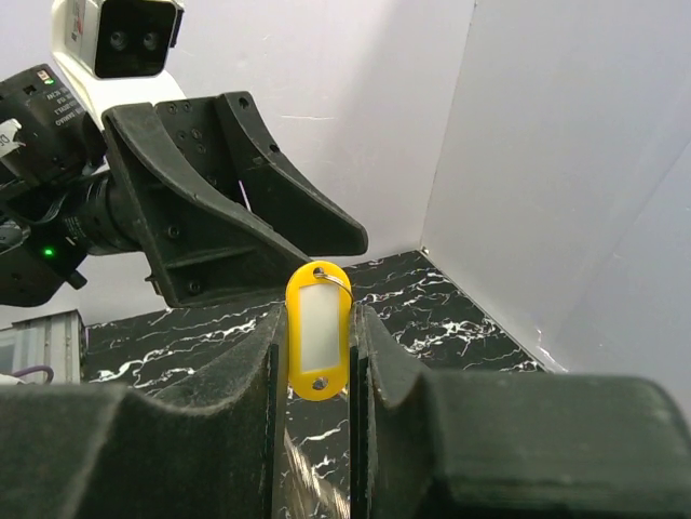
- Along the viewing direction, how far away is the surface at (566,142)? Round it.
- Close to 27 inches.
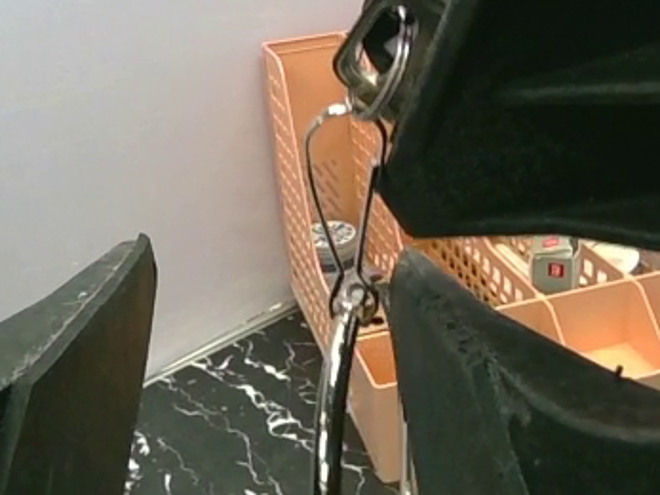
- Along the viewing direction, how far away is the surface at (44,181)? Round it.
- Close to 25 inches.
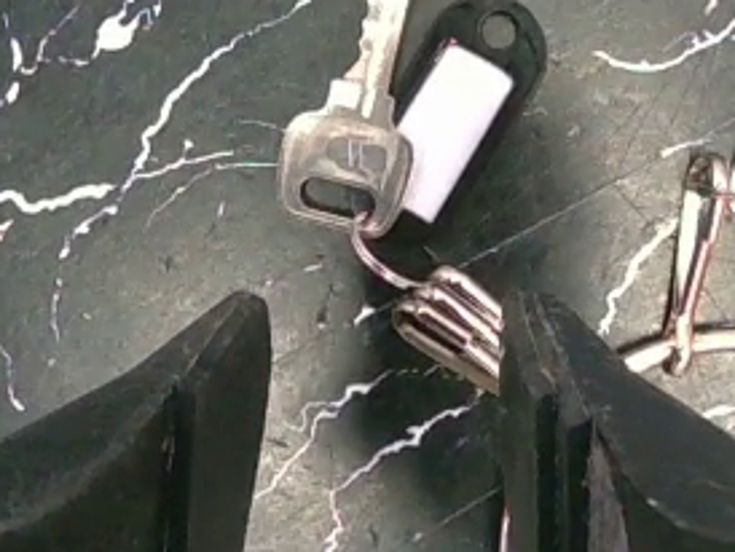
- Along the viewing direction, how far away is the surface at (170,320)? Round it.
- Close to 8 inches.
